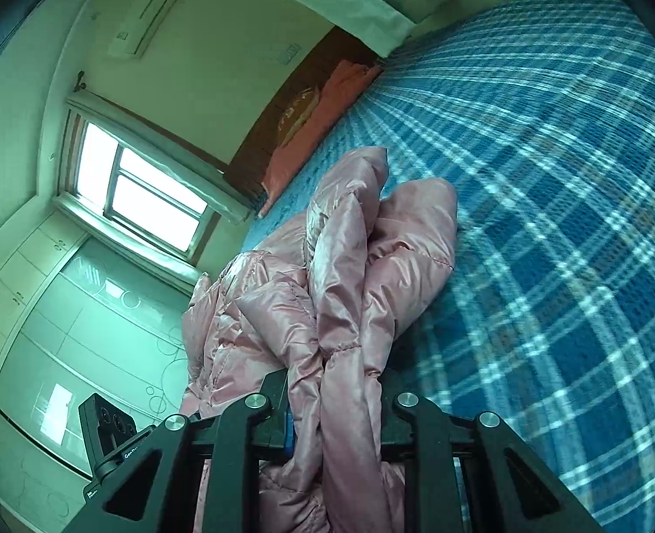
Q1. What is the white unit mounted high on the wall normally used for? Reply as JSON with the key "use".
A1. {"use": "cooling or heating the air in a room"}

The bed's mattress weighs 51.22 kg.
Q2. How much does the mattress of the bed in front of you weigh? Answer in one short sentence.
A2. The mattress weighs 51.22 kg.

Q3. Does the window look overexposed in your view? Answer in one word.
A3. Yes

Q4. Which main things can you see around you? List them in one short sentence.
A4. I can see a puffy pink garment, a bed with a plaid cover, pillows, a window, a wardrobe and a wall-mounted air conditioner.

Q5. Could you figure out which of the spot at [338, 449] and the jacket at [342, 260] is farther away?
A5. jacket at [342, 260]

